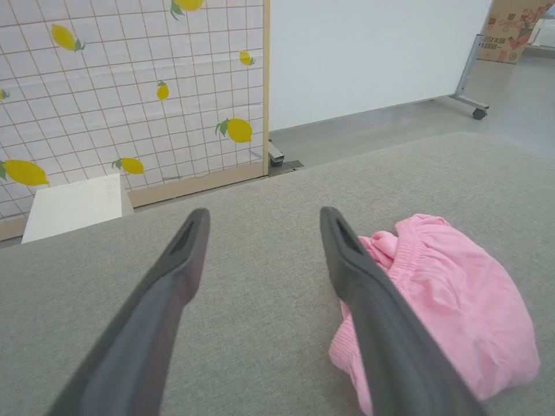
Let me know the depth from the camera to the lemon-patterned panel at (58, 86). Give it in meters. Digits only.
0.581

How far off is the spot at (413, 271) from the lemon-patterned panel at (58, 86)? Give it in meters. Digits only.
0.773

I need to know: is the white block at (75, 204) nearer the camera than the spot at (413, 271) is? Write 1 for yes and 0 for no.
0

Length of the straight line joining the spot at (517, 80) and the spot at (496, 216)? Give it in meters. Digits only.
2.355

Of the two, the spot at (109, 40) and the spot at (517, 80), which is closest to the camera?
spot at (109, 40)

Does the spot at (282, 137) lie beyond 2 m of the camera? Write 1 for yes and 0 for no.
0

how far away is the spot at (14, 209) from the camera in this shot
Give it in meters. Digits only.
0.699

